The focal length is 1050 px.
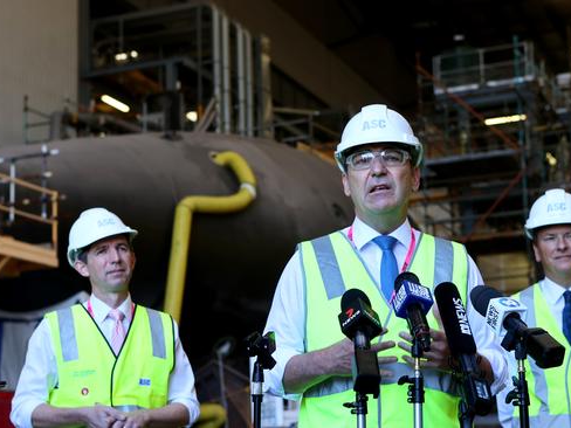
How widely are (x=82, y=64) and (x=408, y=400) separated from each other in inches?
975

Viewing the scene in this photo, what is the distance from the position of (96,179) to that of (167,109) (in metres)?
4.14

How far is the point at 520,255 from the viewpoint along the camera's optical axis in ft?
101

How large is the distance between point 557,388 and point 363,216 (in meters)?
2.26

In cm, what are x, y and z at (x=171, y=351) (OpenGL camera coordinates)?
(-63, -76, -580)

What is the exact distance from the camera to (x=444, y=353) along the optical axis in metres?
3.82

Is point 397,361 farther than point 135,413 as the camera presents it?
No

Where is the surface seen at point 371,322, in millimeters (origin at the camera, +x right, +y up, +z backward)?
(282, -354, -3428)

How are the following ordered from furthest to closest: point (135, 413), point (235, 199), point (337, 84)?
point (337, 84)
point (235, 199)
point (135, 413)

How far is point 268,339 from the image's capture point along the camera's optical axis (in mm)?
4534

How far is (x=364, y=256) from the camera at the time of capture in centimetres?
441

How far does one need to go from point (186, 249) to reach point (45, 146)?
8.04ft

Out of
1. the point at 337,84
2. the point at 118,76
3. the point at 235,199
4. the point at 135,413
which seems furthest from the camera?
the point at 337,84

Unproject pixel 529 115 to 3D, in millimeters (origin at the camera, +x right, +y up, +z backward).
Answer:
(5396, 2187, -23088)

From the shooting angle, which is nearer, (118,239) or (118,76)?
(118,239)

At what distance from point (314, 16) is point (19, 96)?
18797mm

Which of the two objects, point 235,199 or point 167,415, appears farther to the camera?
point 235,199

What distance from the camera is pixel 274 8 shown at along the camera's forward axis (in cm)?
3621

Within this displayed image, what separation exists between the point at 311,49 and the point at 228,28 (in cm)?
1088

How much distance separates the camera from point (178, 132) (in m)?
17.5

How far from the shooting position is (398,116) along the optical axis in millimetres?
4533

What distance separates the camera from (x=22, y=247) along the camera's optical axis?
14.2 m

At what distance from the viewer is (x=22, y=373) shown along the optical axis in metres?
5.61
